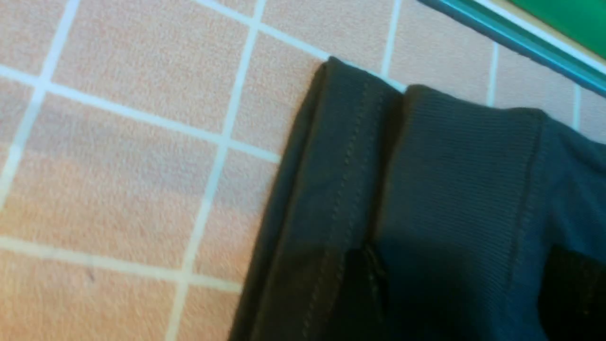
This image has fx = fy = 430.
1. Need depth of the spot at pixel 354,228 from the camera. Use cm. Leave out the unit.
12.9
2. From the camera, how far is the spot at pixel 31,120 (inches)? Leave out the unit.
4.2
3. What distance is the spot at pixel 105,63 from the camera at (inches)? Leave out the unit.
4.5
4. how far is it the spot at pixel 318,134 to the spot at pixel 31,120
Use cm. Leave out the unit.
7.6
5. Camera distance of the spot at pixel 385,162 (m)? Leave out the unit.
0.136
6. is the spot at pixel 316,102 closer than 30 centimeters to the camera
Yes
